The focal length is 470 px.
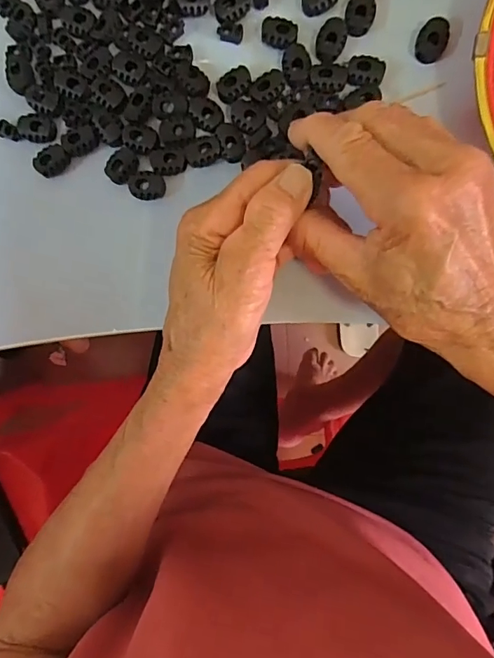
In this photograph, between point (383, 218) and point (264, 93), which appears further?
point (264, 93)

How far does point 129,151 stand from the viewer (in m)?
0.286

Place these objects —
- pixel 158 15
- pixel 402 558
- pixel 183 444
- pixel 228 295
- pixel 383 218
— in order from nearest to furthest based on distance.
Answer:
pixel 383 218
pixel 228 295
pixel 183 444
pixel 158 15
pixel 402 558

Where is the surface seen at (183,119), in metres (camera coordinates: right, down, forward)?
(-0.038, -0.125, 0.283)

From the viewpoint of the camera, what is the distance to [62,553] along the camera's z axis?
260 mm

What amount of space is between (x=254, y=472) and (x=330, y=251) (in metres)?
0.237

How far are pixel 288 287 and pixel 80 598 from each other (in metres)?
0.217

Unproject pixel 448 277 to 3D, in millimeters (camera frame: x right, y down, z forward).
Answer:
(83, -21, 197)

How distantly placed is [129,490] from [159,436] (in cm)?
3.9

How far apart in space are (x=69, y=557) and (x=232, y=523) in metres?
0.121

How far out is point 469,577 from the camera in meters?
0.405

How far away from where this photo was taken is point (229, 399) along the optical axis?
48.9 centimetres

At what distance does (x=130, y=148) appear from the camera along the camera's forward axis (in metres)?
0.286

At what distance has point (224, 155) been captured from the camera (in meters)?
0.282

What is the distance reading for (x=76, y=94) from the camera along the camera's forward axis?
0.945ft

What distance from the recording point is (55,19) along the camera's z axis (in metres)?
0.291

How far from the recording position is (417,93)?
0.281 m

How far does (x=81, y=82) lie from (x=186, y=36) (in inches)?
2.74

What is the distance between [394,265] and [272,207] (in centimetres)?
6.0

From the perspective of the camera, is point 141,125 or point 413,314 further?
point 141,125

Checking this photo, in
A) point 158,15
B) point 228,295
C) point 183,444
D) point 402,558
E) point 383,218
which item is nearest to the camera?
point 383,218

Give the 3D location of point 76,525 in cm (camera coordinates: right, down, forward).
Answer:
(-9.8, 11.3, 26.1)

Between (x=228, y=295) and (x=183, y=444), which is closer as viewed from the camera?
(x=228, y=295)
